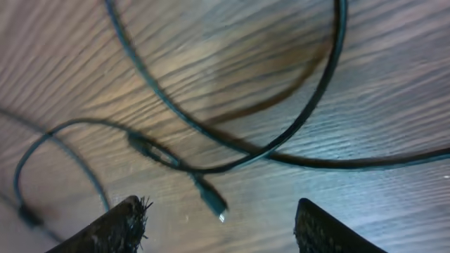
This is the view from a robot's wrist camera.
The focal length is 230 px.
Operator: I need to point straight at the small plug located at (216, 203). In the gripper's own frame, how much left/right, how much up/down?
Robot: Move 0.6 cm to the left and 7.2 cm down.
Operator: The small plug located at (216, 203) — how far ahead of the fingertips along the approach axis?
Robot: 7.9 cm from the fingertips.
